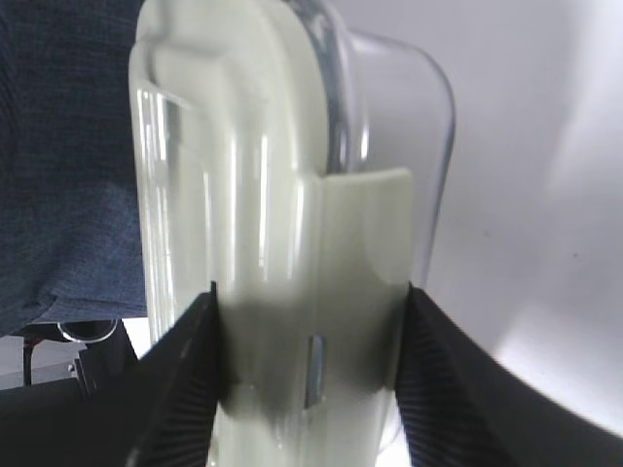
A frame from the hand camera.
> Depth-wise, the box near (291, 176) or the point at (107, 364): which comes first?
The box near (291, 176).
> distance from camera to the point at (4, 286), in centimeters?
~18.0 centimeters.
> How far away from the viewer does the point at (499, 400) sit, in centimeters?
~7.1 centimeters.
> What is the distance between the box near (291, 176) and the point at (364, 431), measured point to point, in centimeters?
~6.3 centimeters.
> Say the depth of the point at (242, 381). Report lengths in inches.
~4.4 inches.
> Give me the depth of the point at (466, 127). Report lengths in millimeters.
~130 millimeters.
